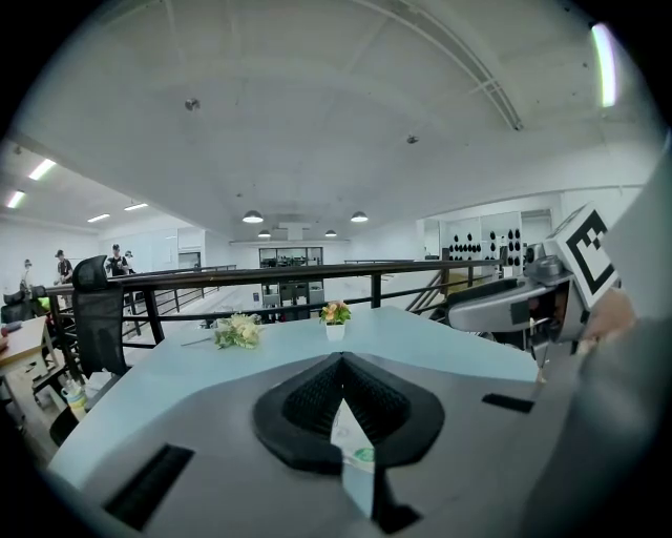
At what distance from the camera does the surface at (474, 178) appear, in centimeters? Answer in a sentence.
The range from the camera to the surface at (474, 178) is 223.4 cm.
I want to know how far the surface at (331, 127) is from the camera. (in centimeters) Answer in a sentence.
The surface at (331, 127) lies at roughly 228.6 cm from the camera.
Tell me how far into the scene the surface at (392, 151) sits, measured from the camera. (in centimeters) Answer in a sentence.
The depth of the surface at (392, 151) is 282.7 cm.
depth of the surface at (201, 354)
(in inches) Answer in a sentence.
The range from the camera to the surface at (201, 354) is 15.4 in.
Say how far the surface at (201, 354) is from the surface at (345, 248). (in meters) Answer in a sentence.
The vector from the surface at (201, 354) to the surface at (345, 248) has a length of 6.591 m.
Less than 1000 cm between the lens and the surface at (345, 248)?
Yes
